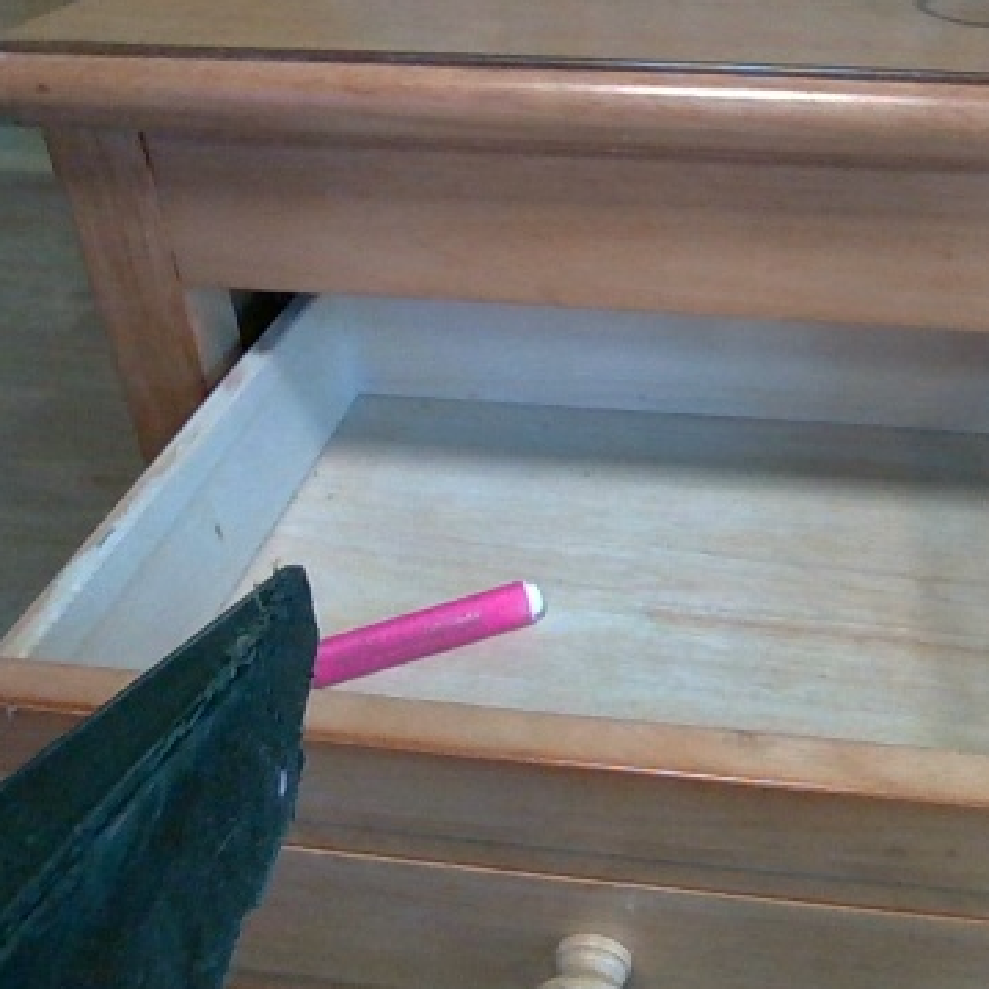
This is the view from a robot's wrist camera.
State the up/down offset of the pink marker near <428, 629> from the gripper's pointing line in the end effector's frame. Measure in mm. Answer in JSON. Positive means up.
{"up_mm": -213}
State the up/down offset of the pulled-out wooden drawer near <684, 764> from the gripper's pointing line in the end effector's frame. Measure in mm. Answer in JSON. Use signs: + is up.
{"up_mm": -122}
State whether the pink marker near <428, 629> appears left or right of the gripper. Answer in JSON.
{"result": "left"}
